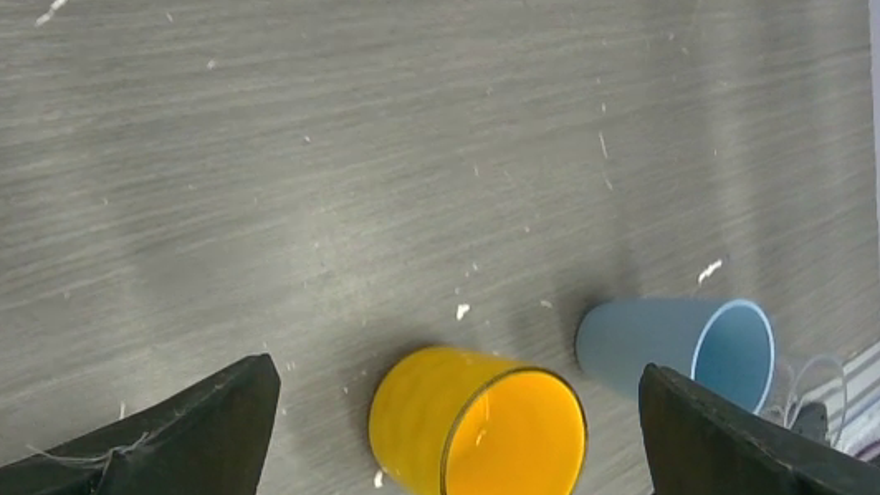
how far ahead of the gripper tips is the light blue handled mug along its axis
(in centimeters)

About 15.3 centimeters, forward only.

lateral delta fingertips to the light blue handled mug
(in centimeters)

My estimate is 15.9 centimeters right.

